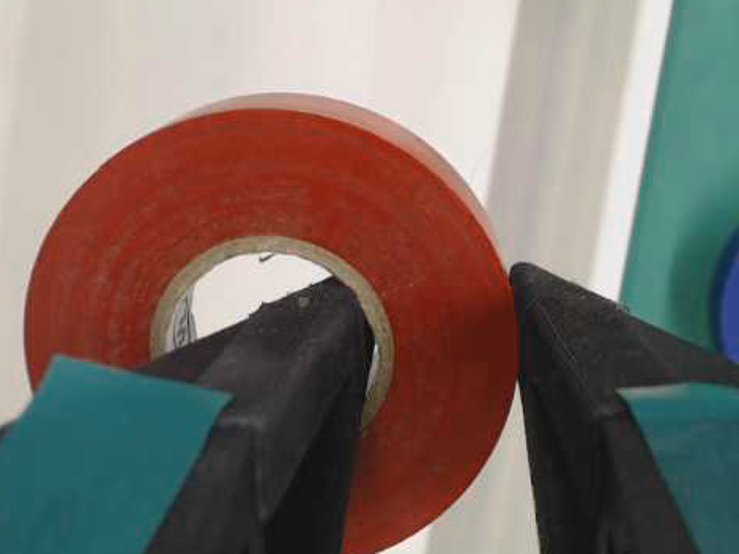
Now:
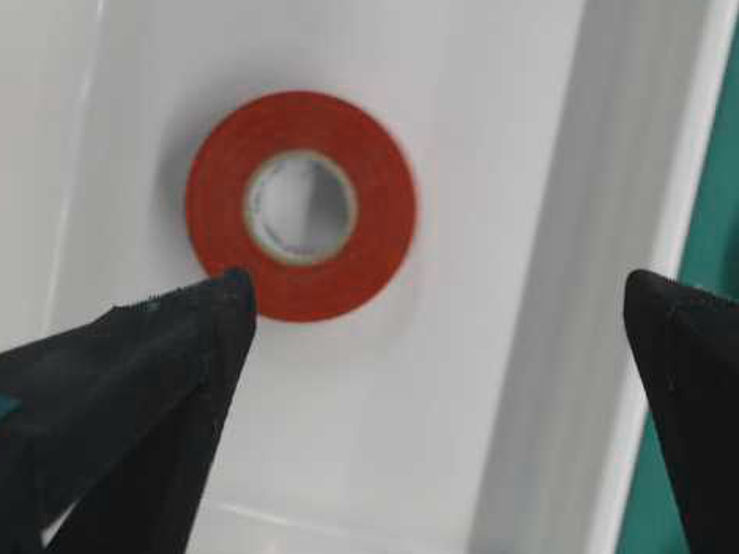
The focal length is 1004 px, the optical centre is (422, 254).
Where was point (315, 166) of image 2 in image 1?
hidden
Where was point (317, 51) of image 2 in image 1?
[238, 78]
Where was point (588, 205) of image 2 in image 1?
[527, 229]
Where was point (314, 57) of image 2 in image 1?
[235, 85]
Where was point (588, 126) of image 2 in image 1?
[524, 147]
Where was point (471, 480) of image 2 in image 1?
hidden
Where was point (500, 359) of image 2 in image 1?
hidden
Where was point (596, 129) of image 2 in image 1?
[532, 151]
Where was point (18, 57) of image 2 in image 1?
out of view
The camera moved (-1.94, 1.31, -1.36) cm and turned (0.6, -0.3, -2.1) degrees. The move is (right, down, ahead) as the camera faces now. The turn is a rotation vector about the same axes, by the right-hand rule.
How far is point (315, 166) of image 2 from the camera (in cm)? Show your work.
Match in image 1: hidden, so can't triangulate
Depth by eye ≈ 33.0 cm
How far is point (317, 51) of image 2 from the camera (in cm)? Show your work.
Match in image 1: (238, 78)
Lens distortion: small
Corrected for the turn = (238, 78) rotated by (-0.6, 0.3, 2.1) degrees = (250, 82)
Disparity in x = 250 - 317 = -67 px
Pixels from centre = 250 - 422 = -172 px
Depth = (focal length × move right - pixels from centre × move ahead) / disparity = (1004 × (-1.94) - (-172) × (-1.36)) / (-67) = (-1947.76 - 233.92) / (-67) = -2181.68 / (-67) = 32.6 cm
